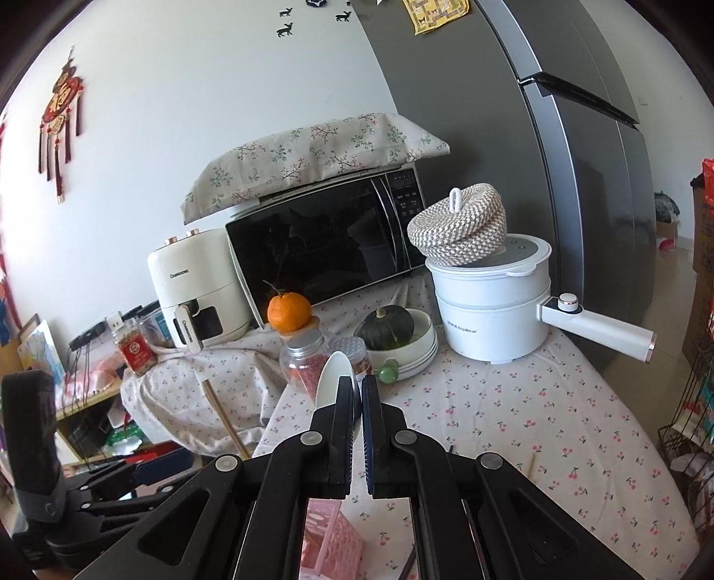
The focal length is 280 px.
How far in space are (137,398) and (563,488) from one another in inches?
35.46

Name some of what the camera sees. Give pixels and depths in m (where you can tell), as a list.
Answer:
- basket (333,542): 0.173 m
- white spoon (336,377)

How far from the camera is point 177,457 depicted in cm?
16.7

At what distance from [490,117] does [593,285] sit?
44.4 cm

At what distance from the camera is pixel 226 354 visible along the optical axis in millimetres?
603

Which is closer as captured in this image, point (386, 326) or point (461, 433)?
point (461, 433)

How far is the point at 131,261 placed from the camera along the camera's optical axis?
2.343 feet

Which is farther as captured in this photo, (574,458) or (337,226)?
(337,226)

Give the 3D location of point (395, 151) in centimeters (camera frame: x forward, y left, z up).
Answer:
(52.6, -7.9, 35.7)

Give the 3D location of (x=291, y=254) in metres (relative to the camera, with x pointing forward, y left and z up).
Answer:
(0.564, 0.144, 0.126)

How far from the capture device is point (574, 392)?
0.310 metres

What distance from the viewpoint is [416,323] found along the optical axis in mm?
517

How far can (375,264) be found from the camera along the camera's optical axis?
2.074 feet

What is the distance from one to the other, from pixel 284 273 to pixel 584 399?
0.607m

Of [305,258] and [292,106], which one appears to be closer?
[305,258]

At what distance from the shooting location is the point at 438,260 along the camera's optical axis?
1.363 ft

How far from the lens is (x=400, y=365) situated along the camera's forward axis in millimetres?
450

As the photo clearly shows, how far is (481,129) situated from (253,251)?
23.77 inches
